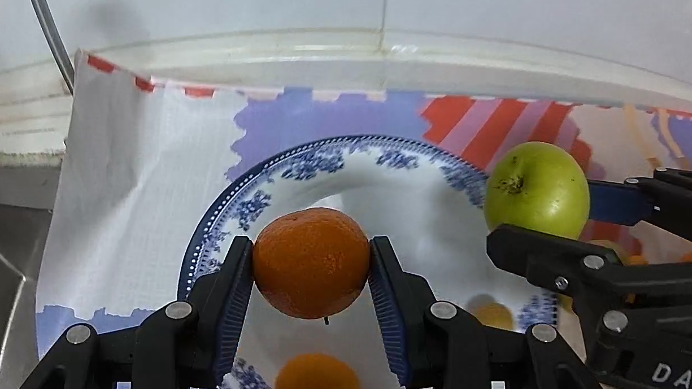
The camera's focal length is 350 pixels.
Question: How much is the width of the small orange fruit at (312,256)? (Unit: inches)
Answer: around 1.5 in

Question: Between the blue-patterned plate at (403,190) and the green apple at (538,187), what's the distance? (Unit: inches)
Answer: around 4.5 in

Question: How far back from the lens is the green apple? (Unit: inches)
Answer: around 4.4 in

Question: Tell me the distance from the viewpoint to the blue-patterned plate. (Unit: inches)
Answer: around 8.8 in

